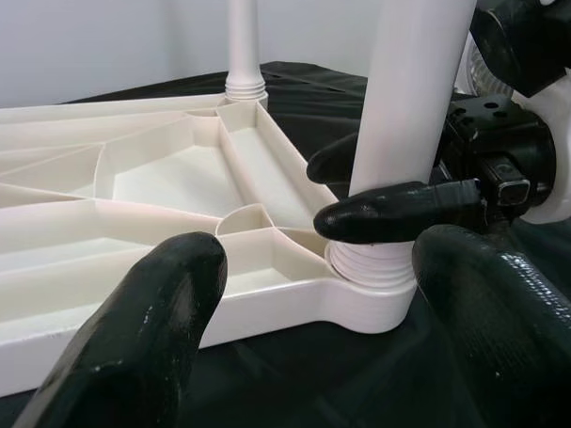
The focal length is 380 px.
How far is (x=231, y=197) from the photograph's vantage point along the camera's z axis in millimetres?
310

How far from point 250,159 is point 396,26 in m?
0.223

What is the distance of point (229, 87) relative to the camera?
41.4 cm

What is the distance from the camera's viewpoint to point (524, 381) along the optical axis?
60 millimetres

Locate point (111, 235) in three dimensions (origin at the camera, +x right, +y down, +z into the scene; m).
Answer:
(-0.112, 0.014, 0.248)

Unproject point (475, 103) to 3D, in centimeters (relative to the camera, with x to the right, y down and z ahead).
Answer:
(8.7, -5.0, 17.4)

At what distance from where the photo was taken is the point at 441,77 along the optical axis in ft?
0.479

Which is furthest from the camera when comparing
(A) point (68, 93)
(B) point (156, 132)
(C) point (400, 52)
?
(A) point (68, 93)

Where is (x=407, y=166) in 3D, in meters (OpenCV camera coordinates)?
(0.052, -0.020, 0.163)

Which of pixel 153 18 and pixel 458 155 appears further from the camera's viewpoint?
pixel 153 18

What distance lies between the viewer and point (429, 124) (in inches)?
6.09

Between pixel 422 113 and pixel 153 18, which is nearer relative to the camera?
pixel 422 113

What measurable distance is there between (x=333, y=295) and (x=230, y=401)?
68 millimetres

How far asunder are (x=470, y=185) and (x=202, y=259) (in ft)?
0.384

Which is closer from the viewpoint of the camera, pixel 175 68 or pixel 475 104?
pixel 475 104

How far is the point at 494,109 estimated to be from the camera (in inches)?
6.64

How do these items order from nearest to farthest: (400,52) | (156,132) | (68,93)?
(400,52) → (156,132) → (68,93)

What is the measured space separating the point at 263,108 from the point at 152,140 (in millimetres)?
116

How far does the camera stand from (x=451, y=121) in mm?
172

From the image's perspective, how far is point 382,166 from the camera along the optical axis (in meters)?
0.166

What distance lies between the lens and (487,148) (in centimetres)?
16.0

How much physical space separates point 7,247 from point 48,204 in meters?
0.034

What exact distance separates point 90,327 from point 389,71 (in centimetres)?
13.6
